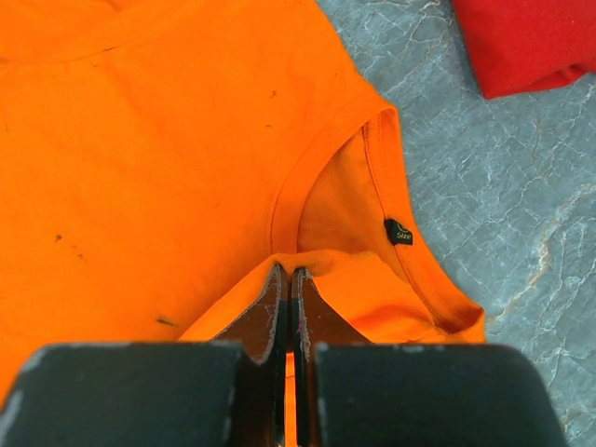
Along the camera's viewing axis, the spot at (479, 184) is 0.240 m out.
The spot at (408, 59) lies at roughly 0.237 m from the camera.
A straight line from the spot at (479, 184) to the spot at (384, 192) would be 0.066 m long.
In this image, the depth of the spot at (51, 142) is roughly 0.237 m.
